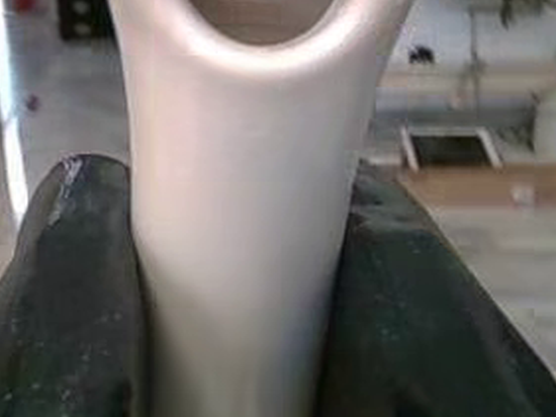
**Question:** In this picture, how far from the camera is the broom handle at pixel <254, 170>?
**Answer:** 0.066m

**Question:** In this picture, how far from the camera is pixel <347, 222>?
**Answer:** 0.083m

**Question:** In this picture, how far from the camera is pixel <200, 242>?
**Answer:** 0.069m

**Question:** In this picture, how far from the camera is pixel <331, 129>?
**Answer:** 0.069m

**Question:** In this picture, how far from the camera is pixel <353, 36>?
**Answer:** 0.066m

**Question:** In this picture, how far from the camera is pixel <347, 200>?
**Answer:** 0.074m

